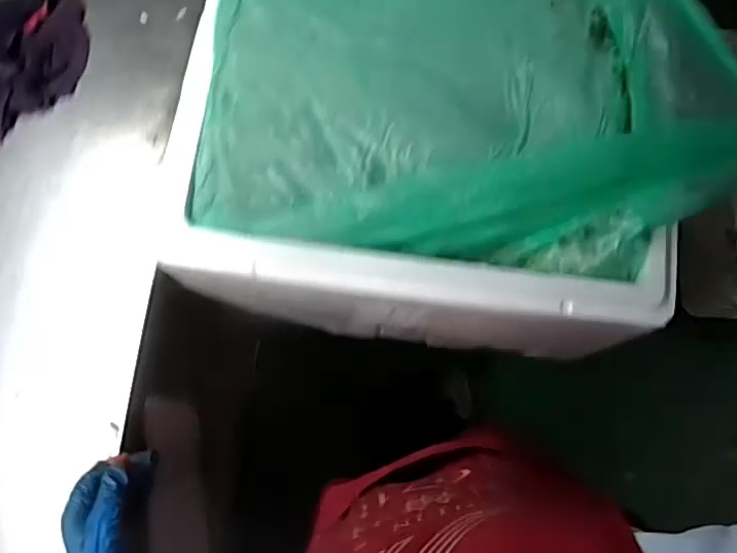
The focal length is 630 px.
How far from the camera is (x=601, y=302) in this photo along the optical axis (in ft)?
1.61

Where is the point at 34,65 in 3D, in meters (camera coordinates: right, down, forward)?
(-0.375, -0.242, 0.618)

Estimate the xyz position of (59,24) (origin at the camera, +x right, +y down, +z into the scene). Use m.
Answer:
(-0.363, -0.303, 0.646)

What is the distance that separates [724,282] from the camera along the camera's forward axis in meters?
1.18

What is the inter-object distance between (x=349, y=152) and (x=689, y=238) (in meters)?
1.10

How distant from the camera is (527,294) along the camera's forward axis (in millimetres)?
495

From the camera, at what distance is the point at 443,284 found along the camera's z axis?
1.655ft

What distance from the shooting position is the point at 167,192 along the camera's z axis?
597mm

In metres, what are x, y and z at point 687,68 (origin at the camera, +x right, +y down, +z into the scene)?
(0.293, -0.182, 0.497)

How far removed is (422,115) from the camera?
1.654 ft

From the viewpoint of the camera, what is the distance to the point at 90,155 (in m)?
0.61

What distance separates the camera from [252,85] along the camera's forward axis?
51.1cm

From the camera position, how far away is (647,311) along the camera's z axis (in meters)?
0.48
